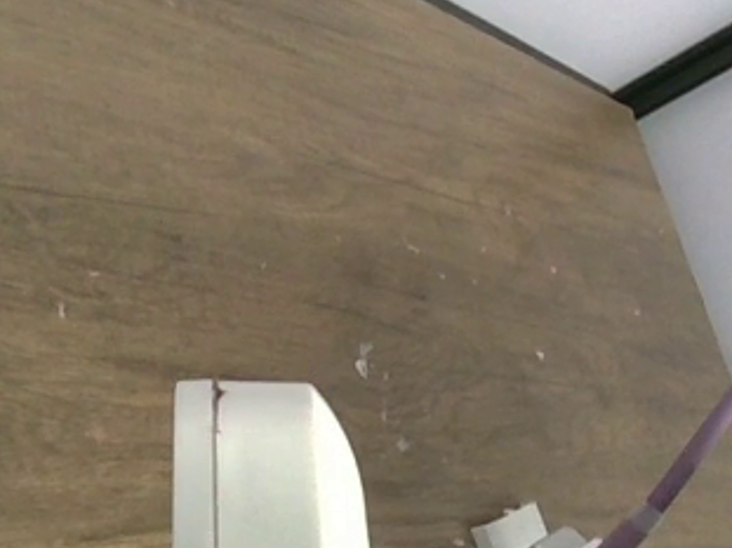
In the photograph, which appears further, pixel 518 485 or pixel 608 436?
pixel 608 436

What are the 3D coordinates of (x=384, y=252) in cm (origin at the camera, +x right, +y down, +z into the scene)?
(0.9, -1.1, 51.1)

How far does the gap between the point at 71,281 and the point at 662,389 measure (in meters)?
0.506

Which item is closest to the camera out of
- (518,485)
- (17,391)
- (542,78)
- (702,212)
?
(17,391)

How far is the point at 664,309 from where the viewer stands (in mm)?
784

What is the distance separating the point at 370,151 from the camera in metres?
0.543

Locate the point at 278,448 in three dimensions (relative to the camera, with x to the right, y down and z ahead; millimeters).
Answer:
(-7, 15, 77)

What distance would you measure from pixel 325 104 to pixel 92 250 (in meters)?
0.210

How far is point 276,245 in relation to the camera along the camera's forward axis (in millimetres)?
444

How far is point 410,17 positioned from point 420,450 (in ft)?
1.083

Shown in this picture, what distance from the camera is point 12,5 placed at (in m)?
0.382

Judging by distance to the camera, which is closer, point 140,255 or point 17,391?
point 17,391

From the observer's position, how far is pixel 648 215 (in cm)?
84.8

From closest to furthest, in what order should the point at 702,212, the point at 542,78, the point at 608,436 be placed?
1. the point at 608,436
2. the point at 542,78
3. the point at 702,212

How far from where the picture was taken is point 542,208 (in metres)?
0.688

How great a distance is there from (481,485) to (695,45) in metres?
0.605

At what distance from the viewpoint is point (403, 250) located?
20.74 inches

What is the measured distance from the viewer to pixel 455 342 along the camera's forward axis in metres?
0.527

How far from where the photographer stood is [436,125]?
0.618 meters

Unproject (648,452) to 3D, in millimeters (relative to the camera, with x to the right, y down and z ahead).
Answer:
(195, 125, 653)

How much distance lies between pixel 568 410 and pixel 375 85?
23.6cm

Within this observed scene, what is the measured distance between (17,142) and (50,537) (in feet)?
0.507
